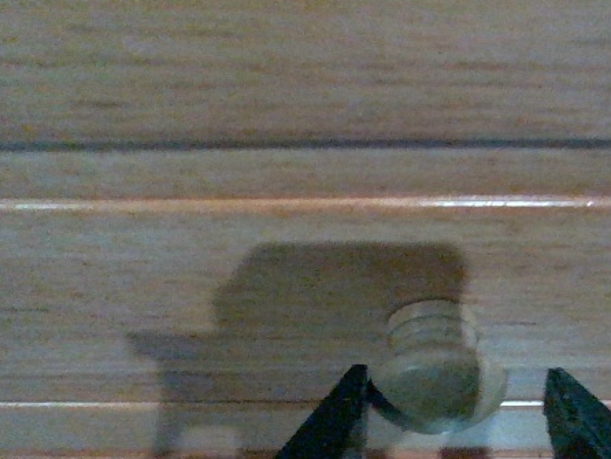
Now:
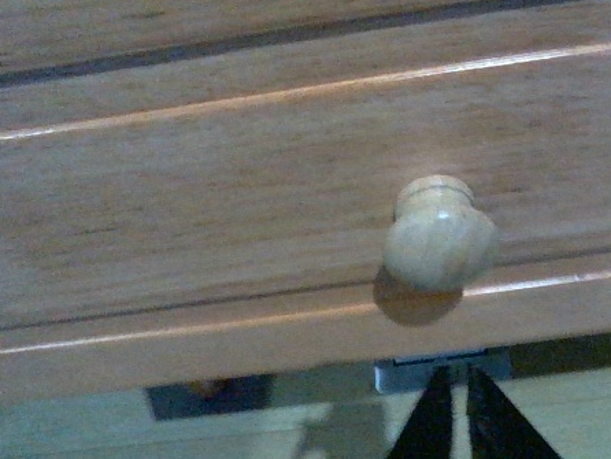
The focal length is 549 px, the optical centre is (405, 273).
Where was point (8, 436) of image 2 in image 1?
out of view
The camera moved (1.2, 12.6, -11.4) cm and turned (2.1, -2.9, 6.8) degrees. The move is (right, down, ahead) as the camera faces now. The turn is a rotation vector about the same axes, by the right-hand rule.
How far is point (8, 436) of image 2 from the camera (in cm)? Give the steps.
Same point in image 1: out of view, so can't triangulate
Depth by eye ≈ 48.5 cm
